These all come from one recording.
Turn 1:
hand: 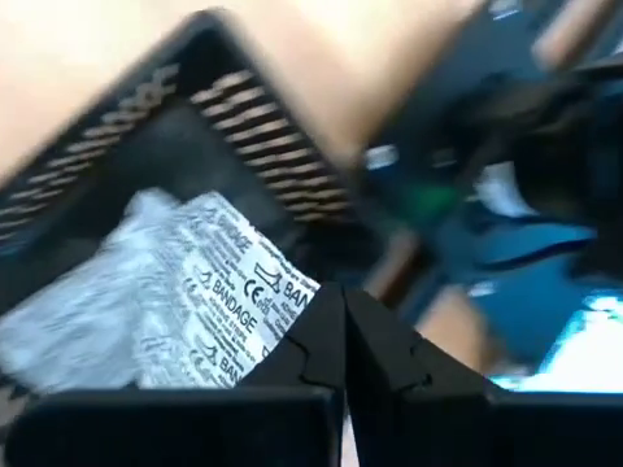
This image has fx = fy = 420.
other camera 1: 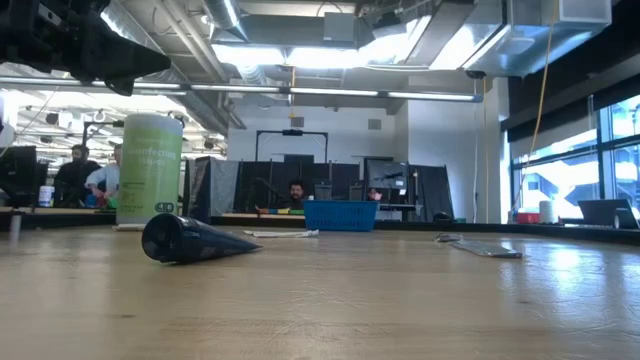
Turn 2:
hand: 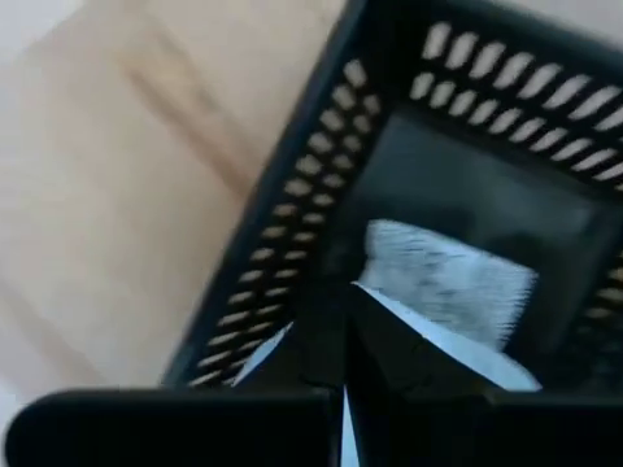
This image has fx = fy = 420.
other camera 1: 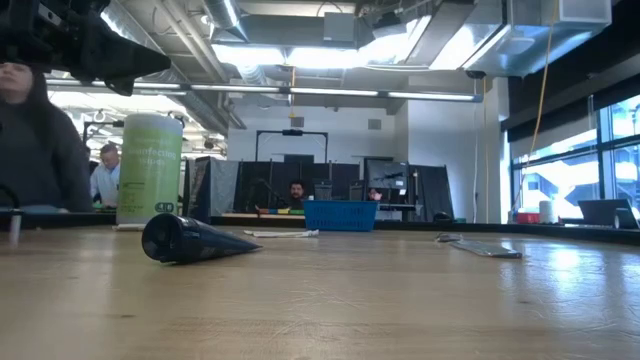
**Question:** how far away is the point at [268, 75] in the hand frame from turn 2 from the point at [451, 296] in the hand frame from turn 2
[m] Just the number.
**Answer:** 0.094

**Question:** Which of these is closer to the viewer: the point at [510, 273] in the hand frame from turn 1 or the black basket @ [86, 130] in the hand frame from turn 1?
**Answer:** black basket @ [86, 130] in the hand frame from turn 1

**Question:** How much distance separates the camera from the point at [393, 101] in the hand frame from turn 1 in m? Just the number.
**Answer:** 0.219

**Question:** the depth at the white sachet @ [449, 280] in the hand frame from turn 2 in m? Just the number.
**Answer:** 0.136

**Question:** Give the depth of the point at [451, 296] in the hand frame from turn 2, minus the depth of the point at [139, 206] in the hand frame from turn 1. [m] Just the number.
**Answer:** -0.035

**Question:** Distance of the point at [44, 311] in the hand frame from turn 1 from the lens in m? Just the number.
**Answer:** 0.159

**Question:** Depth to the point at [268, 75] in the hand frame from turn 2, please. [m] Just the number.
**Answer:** 0.141

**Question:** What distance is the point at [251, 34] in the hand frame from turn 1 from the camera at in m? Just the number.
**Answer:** 0.181

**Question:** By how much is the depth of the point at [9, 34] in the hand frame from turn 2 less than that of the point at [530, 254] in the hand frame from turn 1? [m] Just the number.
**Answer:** 0.122

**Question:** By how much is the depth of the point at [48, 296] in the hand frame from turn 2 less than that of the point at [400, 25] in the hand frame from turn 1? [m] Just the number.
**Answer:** 0.069

